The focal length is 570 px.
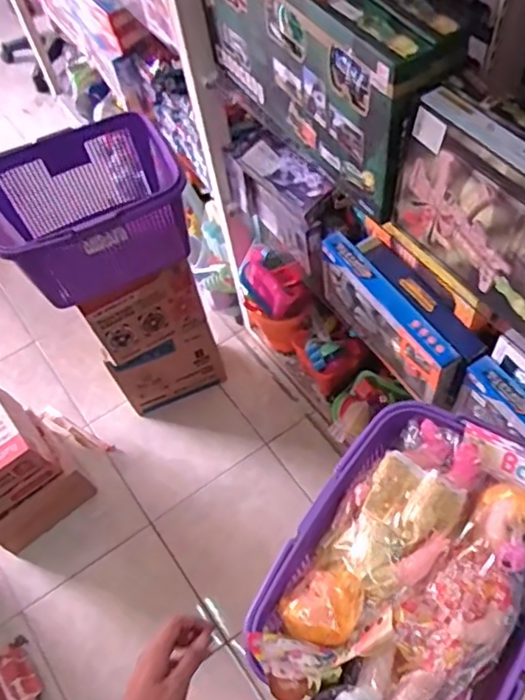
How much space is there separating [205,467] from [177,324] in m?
0.419

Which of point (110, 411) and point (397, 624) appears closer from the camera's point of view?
point (397, 624)

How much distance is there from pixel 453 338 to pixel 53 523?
1188mm

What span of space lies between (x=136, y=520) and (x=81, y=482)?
181 millimetres

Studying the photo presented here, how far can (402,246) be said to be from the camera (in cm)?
106.2

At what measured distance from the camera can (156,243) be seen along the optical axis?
1.235m

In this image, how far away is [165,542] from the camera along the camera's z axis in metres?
1.522

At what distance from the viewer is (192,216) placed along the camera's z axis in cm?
182.8

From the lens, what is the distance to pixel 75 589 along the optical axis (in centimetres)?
148.6

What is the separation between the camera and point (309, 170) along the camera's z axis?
3.870ft

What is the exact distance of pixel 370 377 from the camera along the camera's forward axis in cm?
148.3

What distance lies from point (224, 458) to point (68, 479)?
41.9 cm

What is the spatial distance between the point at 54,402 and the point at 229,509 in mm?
650

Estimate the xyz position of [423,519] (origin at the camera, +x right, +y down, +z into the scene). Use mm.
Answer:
(189, 199, 638)

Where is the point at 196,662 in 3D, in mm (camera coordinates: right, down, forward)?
(-71, 335, 583)

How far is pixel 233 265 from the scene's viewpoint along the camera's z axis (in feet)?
5.301

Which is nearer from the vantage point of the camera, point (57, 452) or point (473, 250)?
point (473, 250)

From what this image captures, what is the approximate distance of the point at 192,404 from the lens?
5.776ft

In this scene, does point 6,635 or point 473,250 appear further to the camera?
point 6,635

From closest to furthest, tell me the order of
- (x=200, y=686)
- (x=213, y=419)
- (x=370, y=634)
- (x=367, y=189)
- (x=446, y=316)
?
1. (x=370, y=634)
2. (x=367, y=189)
3. (x=446, y=316)
4. (x=200, y=686)
5. (x=213, y=419)

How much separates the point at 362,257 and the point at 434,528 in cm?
58.0

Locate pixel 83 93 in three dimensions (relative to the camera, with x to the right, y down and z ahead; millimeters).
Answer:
(-573, -817, 2049)

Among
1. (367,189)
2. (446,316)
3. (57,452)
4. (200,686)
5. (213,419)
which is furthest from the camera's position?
(213,419)
